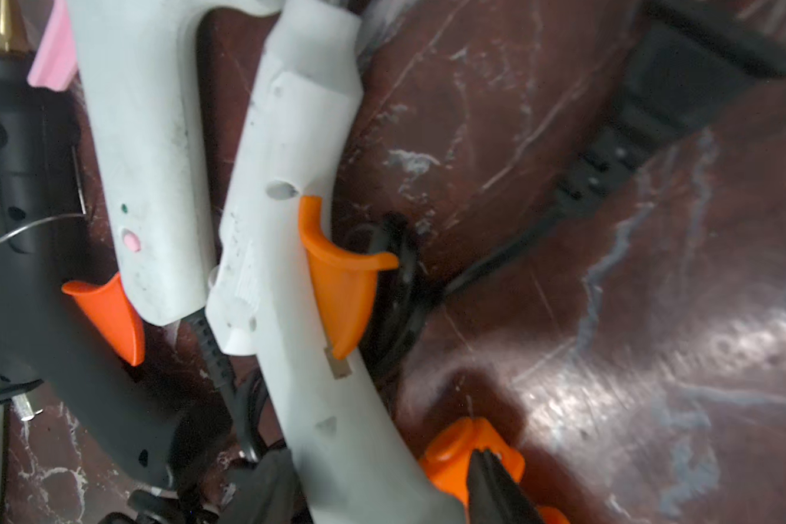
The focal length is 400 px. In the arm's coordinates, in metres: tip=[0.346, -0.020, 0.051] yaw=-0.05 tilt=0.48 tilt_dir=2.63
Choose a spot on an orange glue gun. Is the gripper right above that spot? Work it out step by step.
Orange glue gun: pixel (458, 443)
Where the gripper would land: (380, 472)
Offset right in the picture ≈ 0.013 m
Offset up in the picture ≈ -0.007 m (measured parallel to the ground, though from here the point appears above the landing spot)
Picture right, in the arm's axes = (cos(yaw), sin(yaw)) = (cos(-0.05), sin(-0.05)) = (0.999, -0.050)
Picture up, in the arm's axes = (-sin(yaw), cos(yaw)) = (0.050, 0.999)
Move = offset right · picture right + offset up · picture up = 0.013 · (0.999, -0.050) + (-0.007) · (0.050, 0.999) = (0.013, -0.008) m
Target = tip + move = (0.346, -0.020) + (0.013, -0.008) = (0.359, -0.028) m
Distance to move = √(0.013² + (-0.008)²) = 0.015 m
Lined up (within 0.02 m)? 0.015 < 0.02, so yes
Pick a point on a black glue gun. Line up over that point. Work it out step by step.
Black glue gun: pixel (24, 240)
Where the gripper would land: (380, 472)
Offset right in the picture ≈ -0.168 m
Offset up in the picture ≈ 0.033 m
Picture right, in the arm's axes = (cos(yaw), sin(yaw)) = (cos(-0.05), sin(-0.05)) = (0.999, -0.050)
Picture up, in the arm's axes = (-sin(yaw), cos(yaw)) = (0.050, 0.999)
Move = offset right · picture right + offset up · picture up = -0.168 · (0.999, -0.050) + 0.033 · (0.050, 0.999) = (-0.166, 0.041) m
Target = tip + move = (0.346, -0.020) + (-0.166, 0.041) = (0.180, 0.021) m
Distance to move = √((-0.166)² + 0.041²) = 0.171 m
Lined up before the move (within 0.02 m)? 0.171 ≥ 0.02, so no
